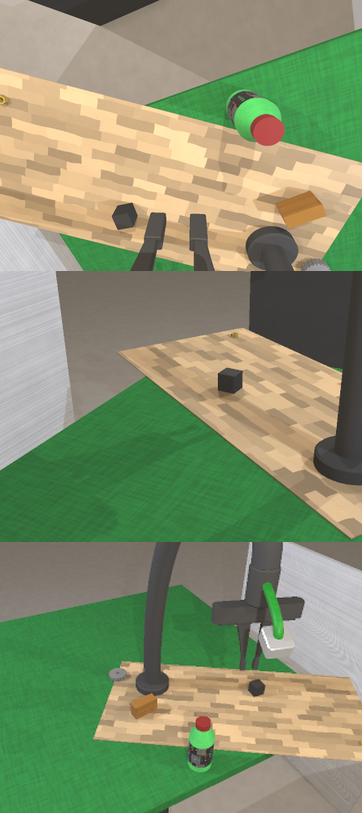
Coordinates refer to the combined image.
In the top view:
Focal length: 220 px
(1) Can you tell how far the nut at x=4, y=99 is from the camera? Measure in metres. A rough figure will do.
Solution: About 0.34 metres
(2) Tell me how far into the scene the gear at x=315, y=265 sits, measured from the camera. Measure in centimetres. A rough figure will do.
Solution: About 41 centimetres
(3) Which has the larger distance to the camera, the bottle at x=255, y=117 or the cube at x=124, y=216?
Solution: The cube
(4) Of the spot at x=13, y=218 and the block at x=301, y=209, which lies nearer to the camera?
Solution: The block at x=301, y=209
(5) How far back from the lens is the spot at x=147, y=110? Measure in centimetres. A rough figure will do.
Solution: About 34 centimetres
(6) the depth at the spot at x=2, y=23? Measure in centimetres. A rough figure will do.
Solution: About 106 centimetres
